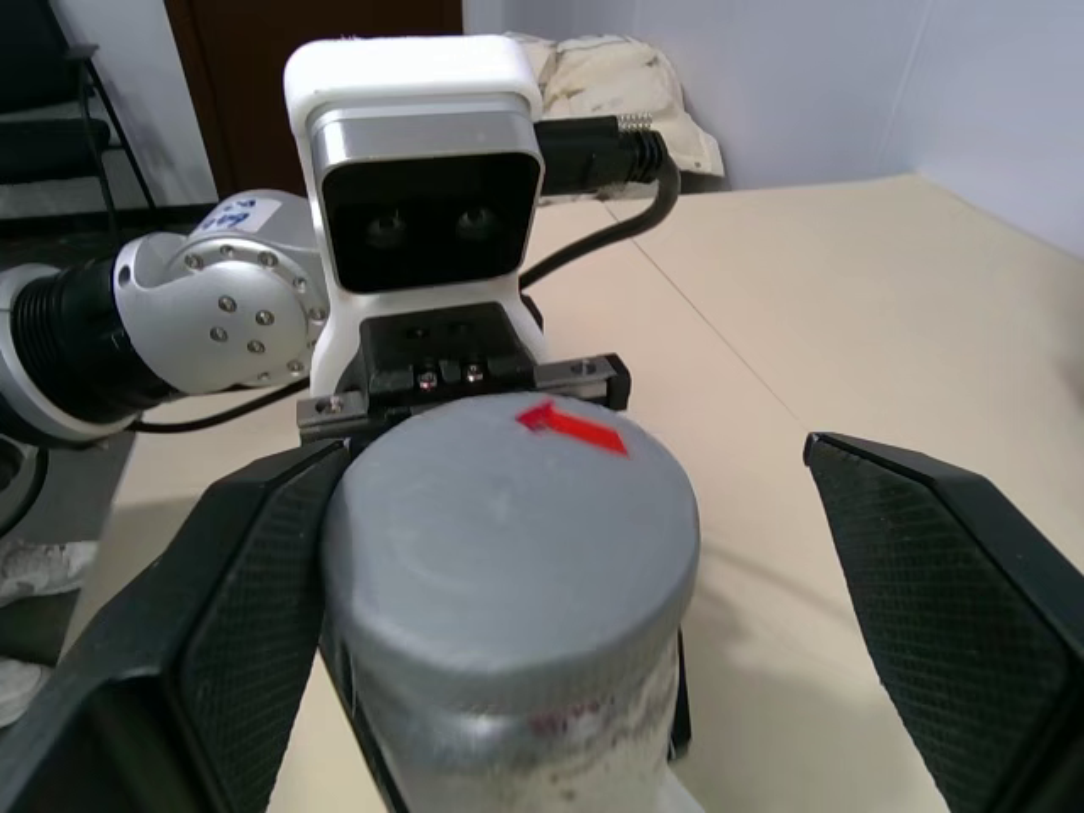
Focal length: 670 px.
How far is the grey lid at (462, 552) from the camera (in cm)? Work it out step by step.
Actual size ≈ 4.6 cm
Edges: (324, 552), (696, 552)
Size in pixels = 696 - 324 = 372 px
Depth = focal length * actual size / size in pixels = 670 * 4.6 / 372 = 8.3 cm
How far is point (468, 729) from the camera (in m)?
0.074
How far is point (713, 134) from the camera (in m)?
1.230
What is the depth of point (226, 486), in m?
0.075
